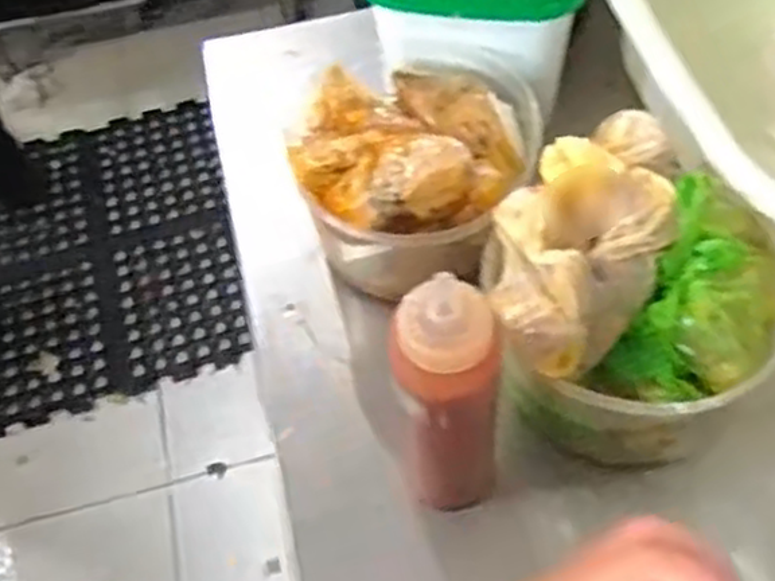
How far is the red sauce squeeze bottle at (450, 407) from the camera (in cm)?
43.5
